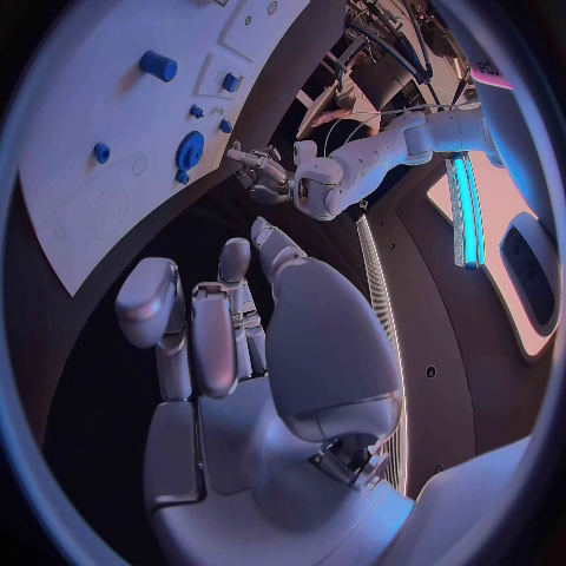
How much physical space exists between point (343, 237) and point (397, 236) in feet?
2.561

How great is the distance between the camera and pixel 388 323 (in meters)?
1.433

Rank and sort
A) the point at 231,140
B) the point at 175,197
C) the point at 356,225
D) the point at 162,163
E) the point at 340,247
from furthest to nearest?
the point at 356,225 → the point at 340,247 → the point at 231,140 → the point at 175,197 → the point at 162,163

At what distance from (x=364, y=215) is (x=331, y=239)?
1.440 metres

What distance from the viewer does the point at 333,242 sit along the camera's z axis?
179.3 centimetres

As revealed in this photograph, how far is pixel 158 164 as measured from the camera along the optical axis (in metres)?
0.173

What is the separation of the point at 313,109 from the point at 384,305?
1.800 meters

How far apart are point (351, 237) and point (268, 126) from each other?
219.1cm

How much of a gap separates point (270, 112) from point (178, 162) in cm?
40.6

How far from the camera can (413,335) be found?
114.5 centimetres

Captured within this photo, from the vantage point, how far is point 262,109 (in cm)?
36.4

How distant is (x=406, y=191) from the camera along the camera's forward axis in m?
1.882

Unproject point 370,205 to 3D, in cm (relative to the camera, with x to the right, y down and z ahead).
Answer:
(176.5, -118.6, 260.9)

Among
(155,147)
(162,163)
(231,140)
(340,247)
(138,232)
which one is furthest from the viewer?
(340,247)

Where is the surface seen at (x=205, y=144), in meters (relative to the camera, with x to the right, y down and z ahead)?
(-0.146, -0.224, 0.255)

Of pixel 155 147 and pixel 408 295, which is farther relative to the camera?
pixel 408 295

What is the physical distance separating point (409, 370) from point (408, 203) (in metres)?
1.883

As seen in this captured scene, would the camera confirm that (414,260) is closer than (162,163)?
No

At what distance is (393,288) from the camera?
1573 millimetres

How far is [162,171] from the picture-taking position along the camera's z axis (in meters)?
0.190

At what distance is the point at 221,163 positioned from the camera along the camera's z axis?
1.311 feet

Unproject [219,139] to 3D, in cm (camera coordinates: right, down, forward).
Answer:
(-13.2, -25.9, 29.0)

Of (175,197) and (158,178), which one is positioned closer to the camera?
(158,178)
